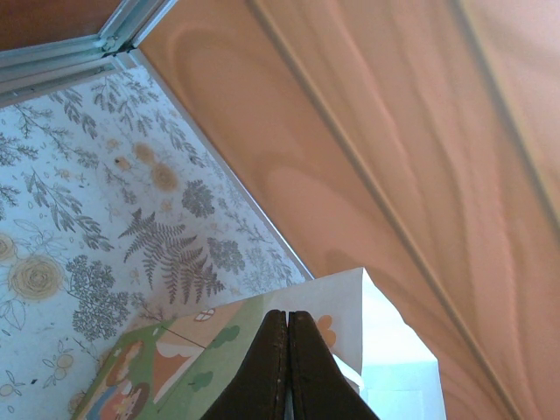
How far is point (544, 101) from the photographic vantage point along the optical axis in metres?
0.412

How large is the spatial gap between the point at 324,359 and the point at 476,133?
0.485m

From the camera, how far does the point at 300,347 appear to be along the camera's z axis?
70 mm

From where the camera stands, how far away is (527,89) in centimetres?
41.2

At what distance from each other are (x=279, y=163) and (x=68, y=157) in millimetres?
309

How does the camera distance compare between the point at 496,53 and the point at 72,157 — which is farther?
the point at 496,53

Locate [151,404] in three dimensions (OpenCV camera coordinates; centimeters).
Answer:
(-8.2, 12.5, 21.6)

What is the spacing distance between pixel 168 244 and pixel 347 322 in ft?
0.987

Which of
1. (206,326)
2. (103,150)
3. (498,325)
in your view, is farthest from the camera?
(498,325)

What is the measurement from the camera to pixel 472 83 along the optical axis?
16.80 inches

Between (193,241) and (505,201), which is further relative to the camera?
(505,201)

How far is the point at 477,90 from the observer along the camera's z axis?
0.429m

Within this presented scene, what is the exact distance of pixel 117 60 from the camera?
0.490 meters

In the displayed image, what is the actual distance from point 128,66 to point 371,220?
1.468ft

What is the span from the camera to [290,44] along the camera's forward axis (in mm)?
469

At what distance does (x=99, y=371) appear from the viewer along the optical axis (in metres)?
0.310

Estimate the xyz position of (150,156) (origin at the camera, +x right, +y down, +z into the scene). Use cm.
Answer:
(-17.2, -7.0, 45.0)

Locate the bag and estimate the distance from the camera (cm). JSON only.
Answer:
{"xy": [219, 341], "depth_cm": 22.3}
